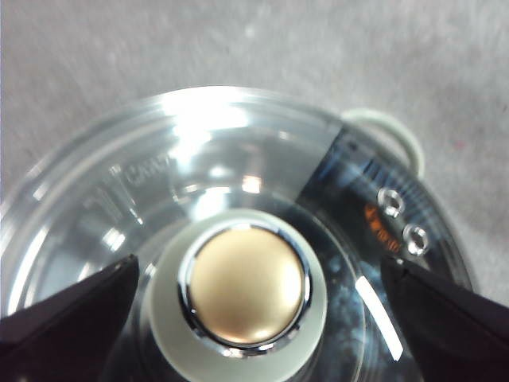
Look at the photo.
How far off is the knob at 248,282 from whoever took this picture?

approx. 12.7 cm

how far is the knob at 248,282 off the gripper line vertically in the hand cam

down 0.3 cm

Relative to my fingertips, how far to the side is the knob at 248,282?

left 0.4 cm

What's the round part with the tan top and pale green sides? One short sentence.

It's the knob of a glass lid.

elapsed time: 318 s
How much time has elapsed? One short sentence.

The elapsed time is 318 s.

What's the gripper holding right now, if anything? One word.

Nothing

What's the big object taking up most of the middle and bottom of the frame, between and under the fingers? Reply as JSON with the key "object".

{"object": "glass lid"}

